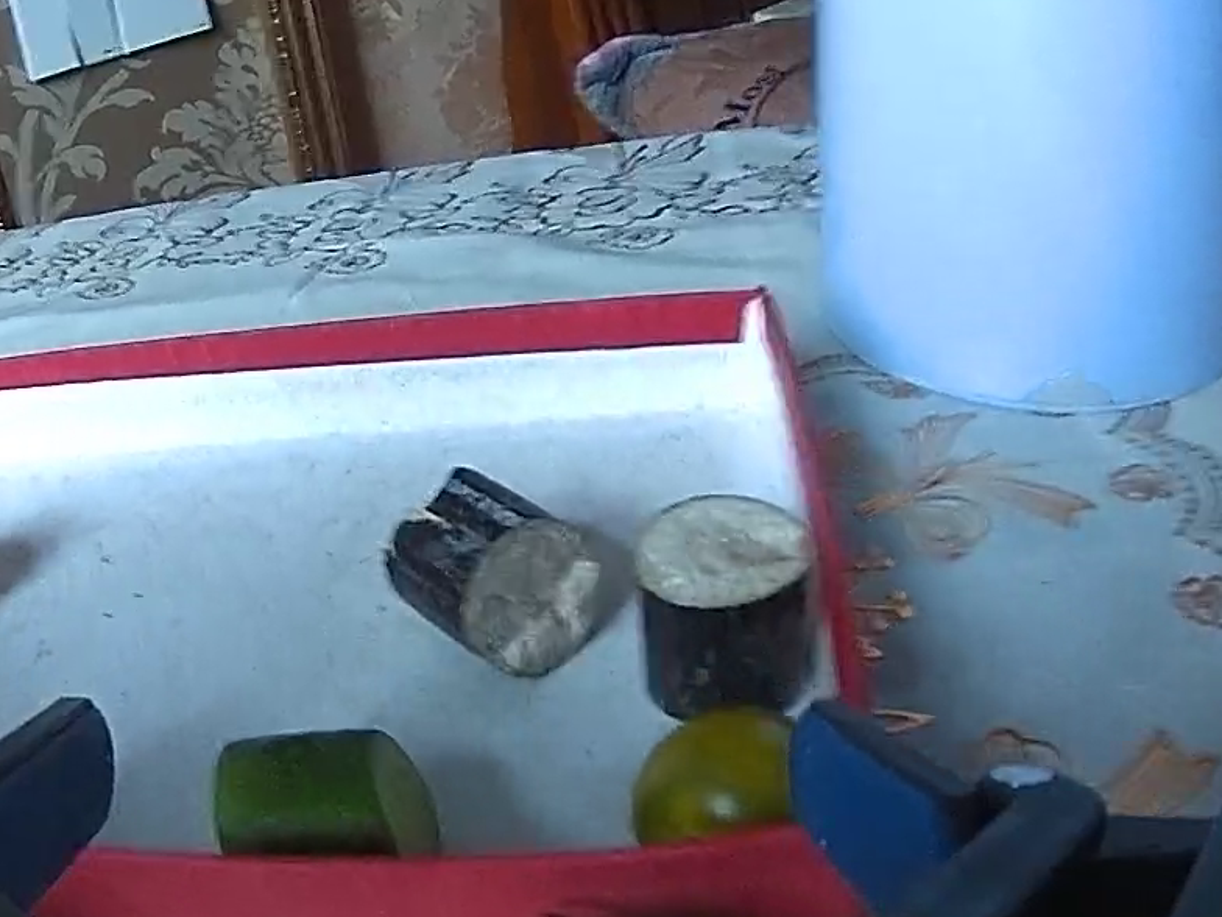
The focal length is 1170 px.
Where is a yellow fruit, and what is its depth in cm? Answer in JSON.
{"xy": [716, 777], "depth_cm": 17.1}
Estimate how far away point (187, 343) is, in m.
0.345
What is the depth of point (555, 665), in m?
0.239
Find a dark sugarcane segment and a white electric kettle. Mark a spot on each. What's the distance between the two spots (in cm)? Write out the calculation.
Dark sugarcane segment: at (724, 565), depth: about 20.9 cm
White electric kettle: at (1062, 122), depth: about 27.2 cm
Gap across the image: about 15.6 cm
Depth gap = 27.2 - 20.9 = 6.3 cm
Distance = sqrt(gap across the image^2 + depth gap^2) = sqrt(15.6^2 + 6.3^2) = 16.8 cm
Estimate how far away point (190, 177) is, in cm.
103.7
